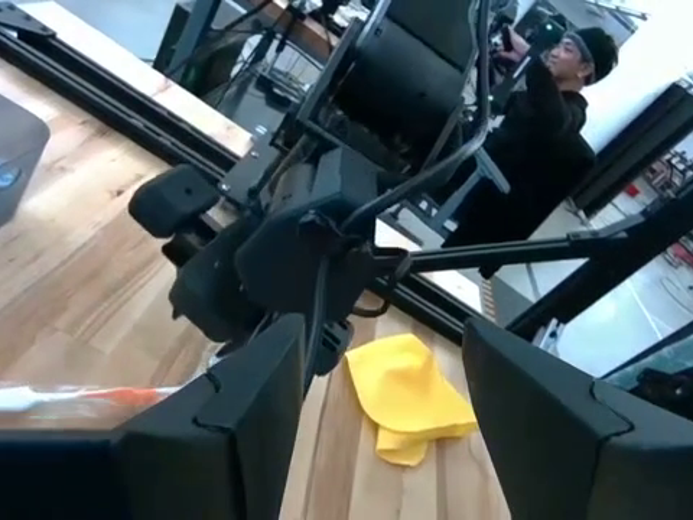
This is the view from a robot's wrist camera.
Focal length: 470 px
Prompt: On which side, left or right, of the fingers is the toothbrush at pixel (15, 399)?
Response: left

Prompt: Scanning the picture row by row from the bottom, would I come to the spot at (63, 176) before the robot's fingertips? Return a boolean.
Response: false

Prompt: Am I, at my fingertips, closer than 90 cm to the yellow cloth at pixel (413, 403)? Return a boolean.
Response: true

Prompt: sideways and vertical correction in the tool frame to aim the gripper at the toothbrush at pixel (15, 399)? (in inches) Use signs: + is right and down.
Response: -9, 5

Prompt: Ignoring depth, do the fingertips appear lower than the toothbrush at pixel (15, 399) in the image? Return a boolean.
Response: false

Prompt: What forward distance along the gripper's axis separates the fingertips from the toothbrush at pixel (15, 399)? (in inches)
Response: 6

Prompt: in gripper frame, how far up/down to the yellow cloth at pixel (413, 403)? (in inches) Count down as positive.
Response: 9

